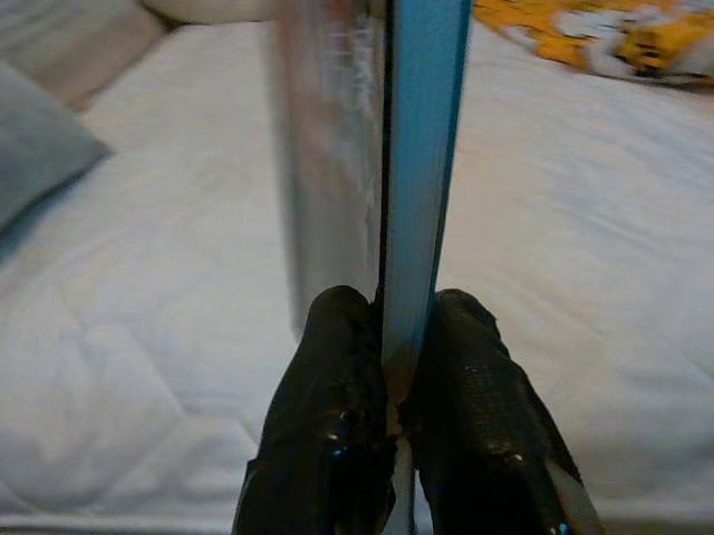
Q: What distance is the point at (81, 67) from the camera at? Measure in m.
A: Approximately 0.816 meters.
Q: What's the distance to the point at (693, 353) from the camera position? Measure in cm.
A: Approximately 32.0 centimeters.
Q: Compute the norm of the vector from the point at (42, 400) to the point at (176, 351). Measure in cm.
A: Approximately 9.5 centimeters.
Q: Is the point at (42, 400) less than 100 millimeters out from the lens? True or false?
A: False.
